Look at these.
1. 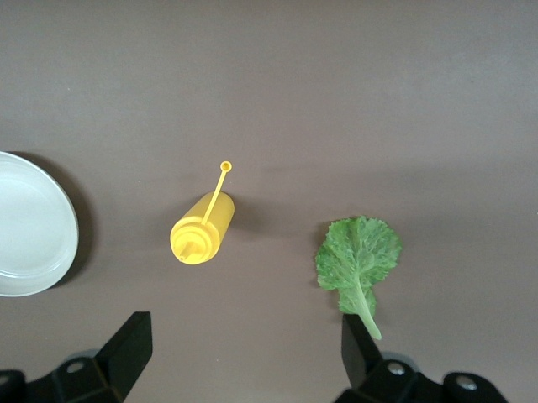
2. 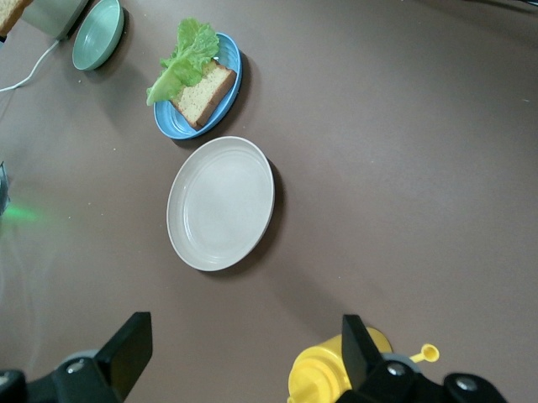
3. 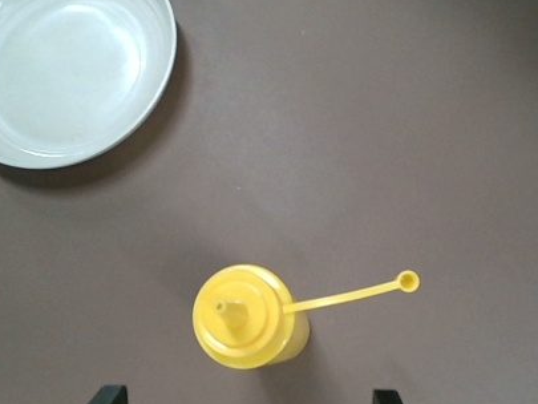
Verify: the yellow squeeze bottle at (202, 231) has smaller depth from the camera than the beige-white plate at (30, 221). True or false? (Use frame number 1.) True
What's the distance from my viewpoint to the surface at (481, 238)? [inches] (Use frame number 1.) The camera is 18.1 in from the surface at (481, 238).
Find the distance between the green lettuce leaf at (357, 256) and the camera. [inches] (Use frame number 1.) It's 17.4 in away.
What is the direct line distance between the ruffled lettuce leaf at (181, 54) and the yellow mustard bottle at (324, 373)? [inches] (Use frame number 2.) Estimated: 21.2 in.
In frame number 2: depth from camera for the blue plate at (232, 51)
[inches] Close to 21.0 in.
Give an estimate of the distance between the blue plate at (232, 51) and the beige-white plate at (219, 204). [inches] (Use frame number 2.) 10.1 in
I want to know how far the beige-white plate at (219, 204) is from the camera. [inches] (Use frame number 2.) The beige-white plate at (219, 204) sits about 19.3 in away.
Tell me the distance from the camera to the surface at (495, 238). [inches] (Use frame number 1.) Maybe 18.1 in.
